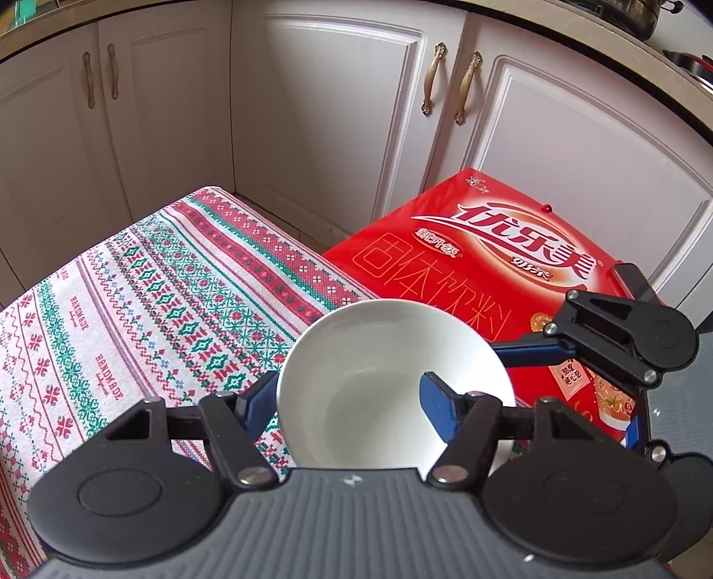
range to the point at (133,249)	24.5 cm.
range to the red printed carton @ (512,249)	33.5 cm.
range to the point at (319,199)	85.4 cm.
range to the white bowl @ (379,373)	17.4 cm.
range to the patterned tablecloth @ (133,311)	20.7 cm.
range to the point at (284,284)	24.3 cm.
